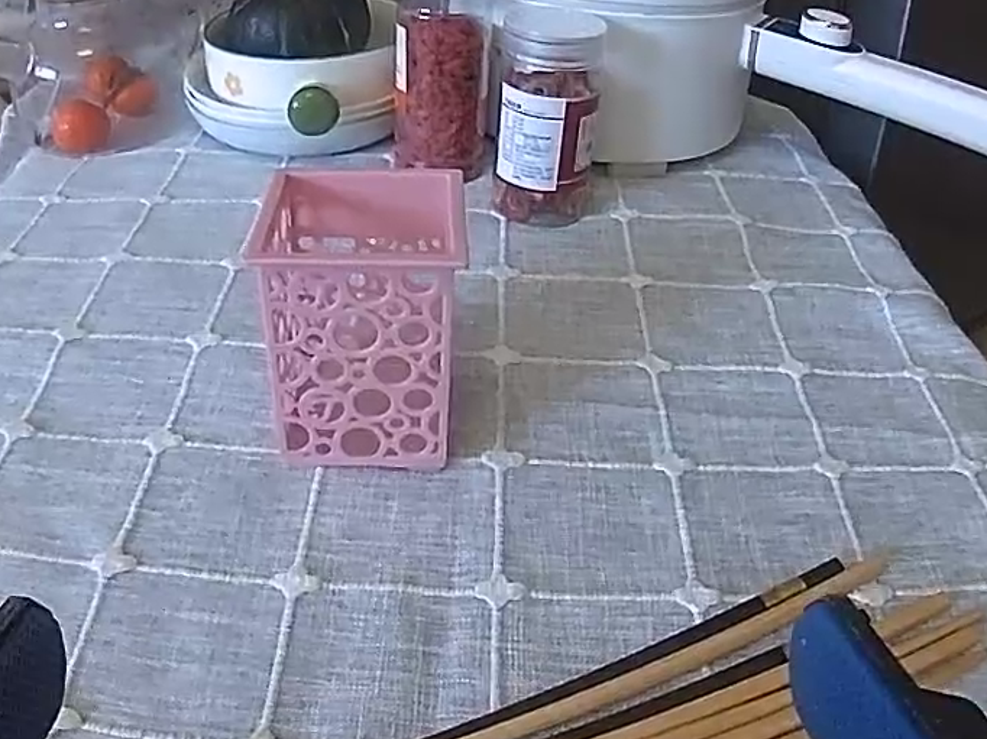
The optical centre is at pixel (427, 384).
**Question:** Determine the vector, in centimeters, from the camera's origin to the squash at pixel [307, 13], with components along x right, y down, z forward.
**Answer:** -8.3, -23.3, 56.3

